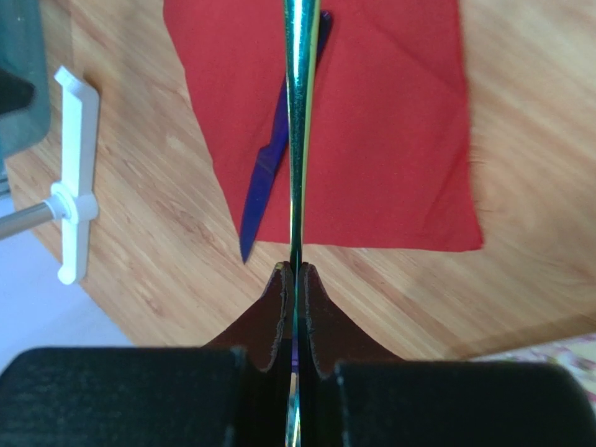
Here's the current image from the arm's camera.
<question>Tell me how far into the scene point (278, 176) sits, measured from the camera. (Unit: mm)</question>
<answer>approx. 293 millimeters</answer>
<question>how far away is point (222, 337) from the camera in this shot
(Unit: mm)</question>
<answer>approx. 85 millimeters</answer>
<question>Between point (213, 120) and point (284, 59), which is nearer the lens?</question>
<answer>point (284, 59)</answer>
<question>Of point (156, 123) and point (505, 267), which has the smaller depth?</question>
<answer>point (505, 267)</answer>
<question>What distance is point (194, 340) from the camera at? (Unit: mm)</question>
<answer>approx. 495 millimeters</answer>
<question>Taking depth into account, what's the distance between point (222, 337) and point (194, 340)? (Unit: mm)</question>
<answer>approx. 441 millimeters</answer>
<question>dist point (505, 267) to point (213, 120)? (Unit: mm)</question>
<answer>approx. 224 millimeters</answer>
